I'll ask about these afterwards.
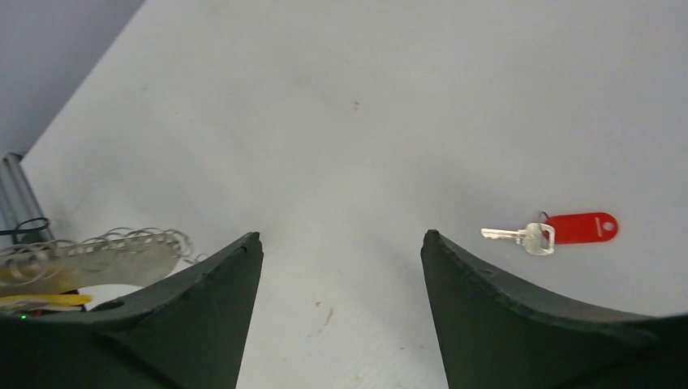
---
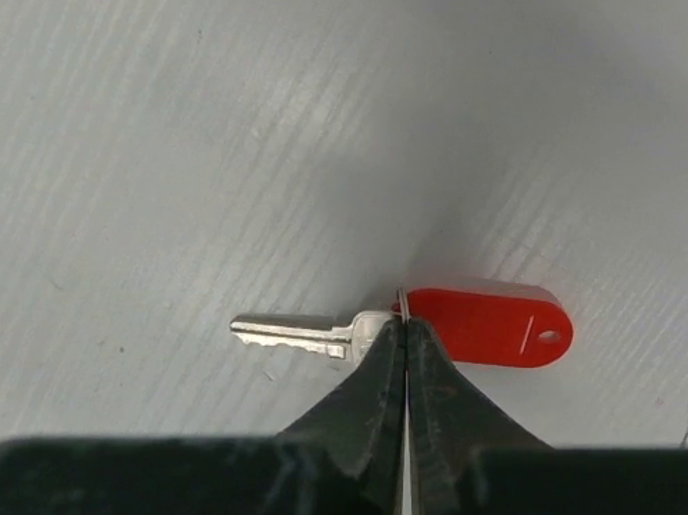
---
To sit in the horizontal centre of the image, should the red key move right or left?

left

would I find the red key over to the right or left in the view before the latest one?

right

